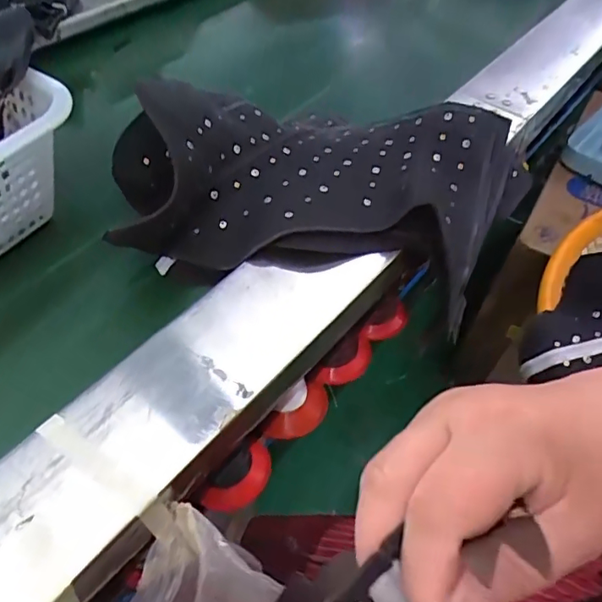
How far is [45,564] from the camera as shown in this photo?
292 millimetres

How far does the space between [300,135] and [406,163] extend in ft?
0.38

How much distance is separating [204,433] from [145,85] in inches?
10.20

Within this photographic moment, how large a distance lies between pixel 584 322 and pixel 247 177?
37.1 cm

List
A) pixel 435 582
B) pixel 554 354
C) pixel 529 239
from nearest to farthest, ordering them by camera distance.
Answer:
pixel 435 582, pixel 554 354, pixel 529 239

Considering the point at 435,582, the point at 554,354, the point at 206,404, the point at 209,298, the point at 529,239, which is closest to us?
the point at 435,582

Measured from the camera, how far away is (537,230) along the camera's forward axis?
2.963ft

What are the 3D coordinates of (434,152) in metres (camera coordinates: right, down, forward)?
(0.118, -0.132, 0.484)

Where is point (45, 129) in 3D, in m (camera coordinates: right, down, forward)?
(-0.189, -0.127, 0.403)

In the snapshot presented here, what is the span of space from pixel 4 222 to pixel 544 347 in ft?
1.61

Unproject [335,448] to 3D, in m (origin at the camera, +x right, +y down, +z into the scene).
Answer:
(0.069, 0.297, 1.097)

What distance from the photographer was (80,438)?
1.098 feet

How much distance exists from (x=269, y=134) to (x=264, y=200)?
81 millimetres

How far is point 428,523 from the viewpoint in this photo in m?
0.17

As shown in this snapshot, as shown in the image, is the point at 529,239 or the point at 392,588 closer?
the point at 392,588

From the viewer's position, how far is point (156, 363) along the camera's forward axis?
0.38 m

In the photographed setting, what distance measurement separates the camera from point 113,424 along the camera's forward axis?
1.126 ft

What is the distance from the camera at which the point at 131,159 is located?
1.538ft

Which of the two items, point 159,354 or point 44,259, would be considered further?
point 44,259

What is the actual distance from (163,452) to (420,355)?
32.54 inches

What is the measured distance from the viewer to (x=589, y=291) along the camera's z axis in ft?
1.83

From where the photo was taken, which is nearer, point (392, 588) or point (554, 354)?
point (392, 588)

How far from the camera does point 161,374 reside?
36.9 cm
